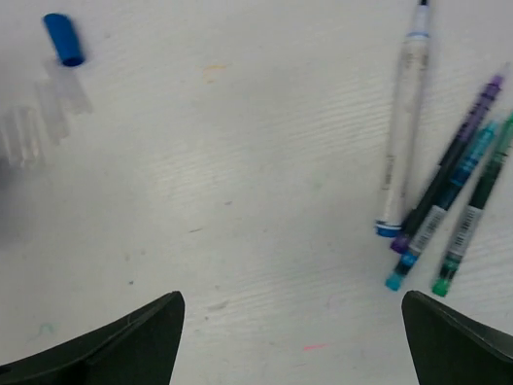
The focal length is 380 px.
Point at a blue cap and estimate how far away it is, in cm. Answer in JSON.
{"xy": [60, 28], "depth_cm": 25.7}
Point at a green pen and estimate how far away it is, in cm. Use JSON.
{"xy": [470, 217], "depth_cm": 22.8}
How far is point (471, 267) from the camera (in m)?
0.24
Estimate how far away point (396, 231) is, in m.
0.23
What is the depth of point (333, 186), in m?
0.25
